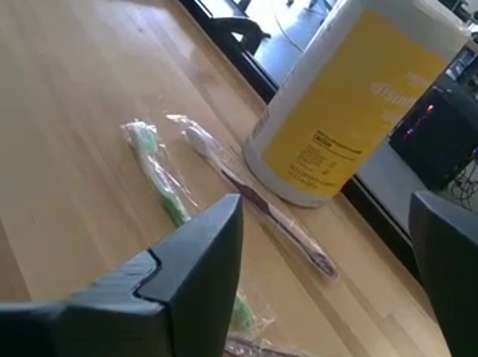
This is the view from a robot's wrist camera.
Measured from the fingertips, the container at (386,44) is 25.1 cm away.
